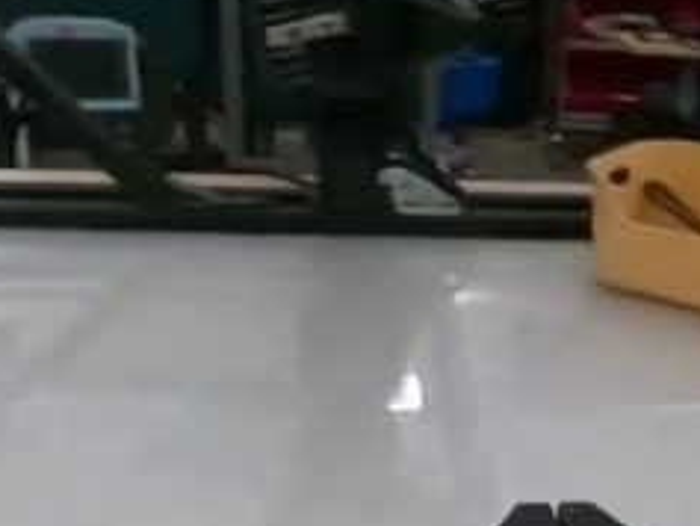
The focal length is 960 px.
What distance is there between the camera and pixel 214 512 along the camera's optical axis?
382mm

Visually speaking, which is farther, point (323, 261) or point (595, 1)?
point (595, 1)

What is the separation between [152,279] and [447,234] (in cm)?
22.6

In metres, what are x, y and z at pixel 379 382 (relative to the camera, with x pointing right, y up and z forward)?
(0.016, -0.062, 0.495)

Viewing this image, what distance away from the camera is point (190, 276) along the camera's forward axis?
644 millimetres

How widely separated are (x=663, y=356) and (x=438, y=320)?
13.4cm

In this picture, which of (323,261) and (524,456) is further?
(323,261)

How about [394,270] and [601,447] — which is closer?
[601,447]

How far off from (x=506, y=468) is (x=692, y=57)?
2.763 metres

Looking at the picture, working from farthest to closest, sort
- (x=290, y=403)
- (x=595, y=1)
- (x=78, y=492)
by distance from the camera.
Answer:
(x=595, y=1), (x=290, y=403), (x=78, y=492)

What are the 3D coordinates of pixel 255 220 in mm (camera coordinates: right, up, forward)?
(-68, 30, 734)

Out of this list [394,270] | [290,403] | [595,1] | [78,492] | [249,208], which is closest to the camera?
[78,492]

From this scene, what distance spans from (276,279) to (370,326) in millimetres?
100

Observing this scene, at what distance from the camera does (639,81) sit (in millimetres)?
3594

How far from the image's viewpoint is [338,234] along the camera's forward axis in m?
0.733

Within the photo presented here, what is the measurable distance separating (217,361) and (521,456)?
0.179 metres

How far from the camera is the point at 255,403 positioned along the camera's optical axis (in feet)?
1.552

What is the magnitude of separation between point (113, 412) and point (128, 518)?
0.305ft

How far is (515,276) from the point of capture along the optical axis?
0.654 m

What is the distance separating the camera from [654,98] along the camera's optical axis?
10.439ft

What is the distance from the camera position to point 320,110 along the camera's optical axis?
707 millimetres

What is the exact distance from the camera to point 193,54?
9.278 feet

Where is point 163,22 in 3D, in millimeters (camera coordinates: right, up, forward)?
(-498, 648, 2787)
